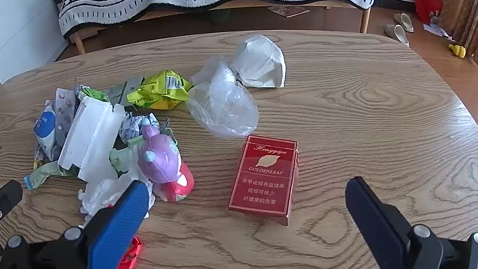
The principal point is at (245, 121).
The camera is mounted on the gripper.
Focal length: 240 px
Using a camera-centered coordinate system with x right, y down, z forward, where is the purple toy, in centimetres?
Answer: -7.1, 3.6, 18.7
